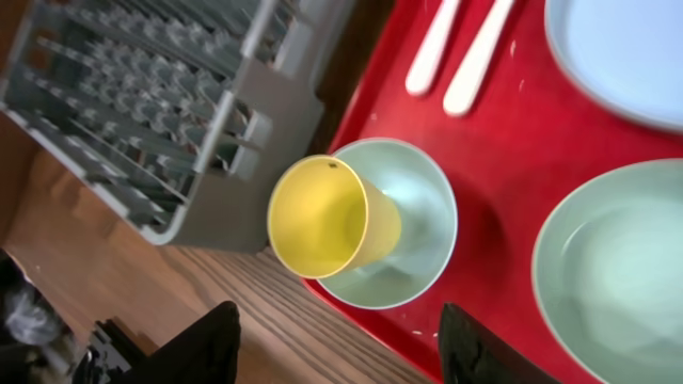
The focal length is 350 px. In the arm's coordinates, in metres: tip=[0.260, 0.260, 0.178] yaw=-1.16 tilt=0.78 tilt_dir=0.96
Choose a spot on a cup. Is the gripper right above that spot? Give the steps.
Cup: at (333, 214)
Where the gripper would land: (454, 286)
Gap right in the image ≈ -0.086 m
Gap up in the image ≈ 0.055 m
Image right, in the arm's axes = (cos(yaw), sin(yaw)) = (cos(-1.16), sin(-1.16)) = (0.399, -0.917)
Image up, in the arm's axes = (-sin(yaw), cos(yaw)) = (0.917, 0.399)
Move = gap right × image right + gap up × image up = -0.086 × (0.399, -0.917) + 0.055 × (0.917, 0.399) = (0.016, 0.101) m
New position = tip + move = (0.260, 0.260) + (0.016, 0.101) = (0.276, 0.361) m
Distance to move = √(0.016² + 0.101²) = 0.102 m
Lined up (within 0.02 m)? 0.102 ≥ 0.02, so no
